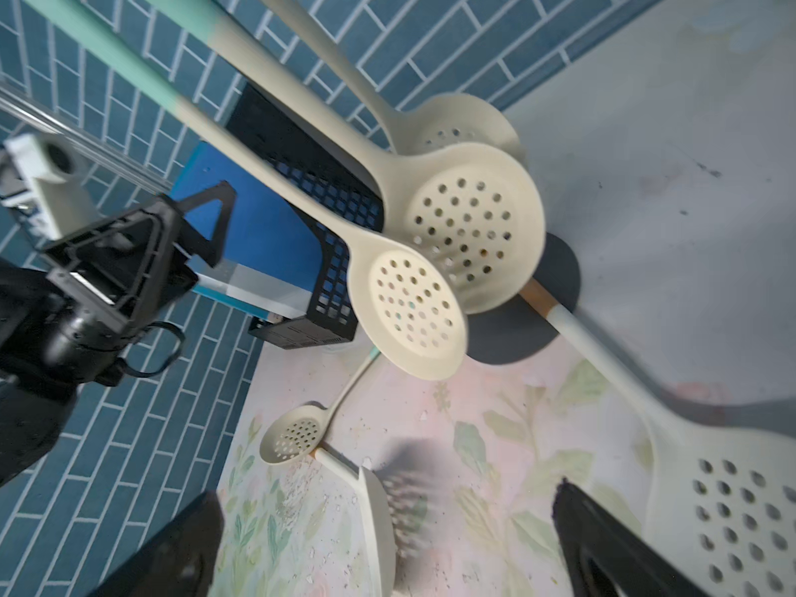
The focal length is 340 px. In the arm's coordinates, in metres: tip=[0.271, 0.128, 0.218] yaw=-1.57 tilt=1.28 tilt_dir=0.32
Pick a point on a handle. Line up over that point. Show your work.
Handle: pixel (233, 50)
Spot straight below the gripper: (627, 558)
Gap right in the picture ≈ -0.012 m
Gap up in the picture ≈ 0.172 m
Picture right, in the arm's axes = (cos(yaw), sin(yaw)) = (cos(-1.57), sin(-1.57)) = (0.001, -1.000)
Picture up, in the arm's axes = (-sin(yaw), cos(yaw)) = (1.000, 0.001)
Move = gap right · picture right + gap up · picture up = -0.012 · (0.001, -1.000) + 0.172 · (1.000, 0.001) = (0.172, 0.012) m
Goal = tip + move = (0.271, 0.128) + (0.172, 0.012) = (0.443, 0.140) m
Length of the move = √(0.172² + 0.012²) = 0.172 m
Lined up to begin with (within 0.02 m)? 0.172 ≥ 0.02, so no
